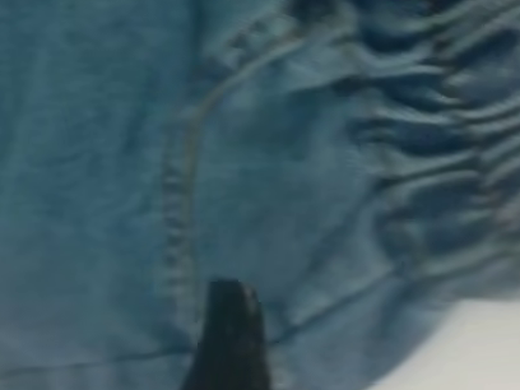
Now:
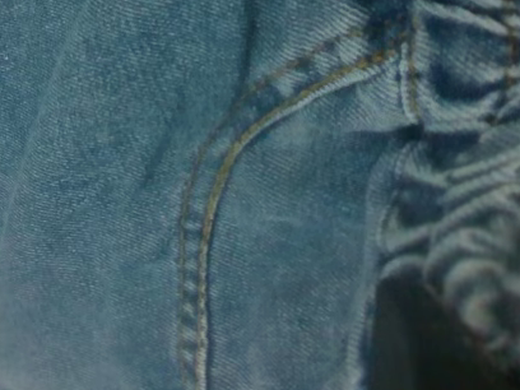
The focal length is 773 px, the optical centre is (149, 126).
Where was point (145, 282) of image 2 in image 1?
[133, 235]
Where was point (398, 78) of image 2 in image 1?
[327, 43]
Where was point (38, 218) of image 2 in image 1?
[33, 193]
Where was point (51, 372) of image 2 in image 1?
[56, 327]
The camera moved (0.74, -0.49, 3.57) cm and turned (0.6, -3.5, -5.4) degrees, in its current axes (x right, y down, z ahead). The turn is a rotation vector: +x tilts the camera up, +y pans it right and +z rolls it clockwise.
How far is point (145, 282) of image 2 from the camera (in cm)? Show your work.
In image 1: (133, 235)
Lens distortion: small
Without the rotation = (133, 235) rotated by (-0.6, 3.5, 5.4) degrees = (170, 244)
Parallax in y = 244 - 282 = -38 px
Pixels from centre = 244 - 126 = 118 px
Depth = (focal length × move down - pixels from centre × move ahead) / parallax = (773 × (-0.49) - 118 × 3.57) / (-38) = (-378.77 - 421.26) / (-38) = -800.03 / (-38) = 21.1 cm
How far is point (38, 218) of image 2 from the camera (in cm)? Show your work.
In image 1: (33, 193)
Lens distortion: small
Without the rotation = (33, 193) rotated by (-0.6, 3.5, 5.4) degrees = (75, 192)
Parallax in x = 75 - 38 = 37 px
Pixels from centre = 75 - 149 = -74 px
Depth = (focal length × move right - pixels from centre × move ahead) / parallax = (773 × 0.74 - (-74) × 3.57) / 37 = (572.02 - (-264.18)) / 37 = 836.2 / 37 = 22.6 cm
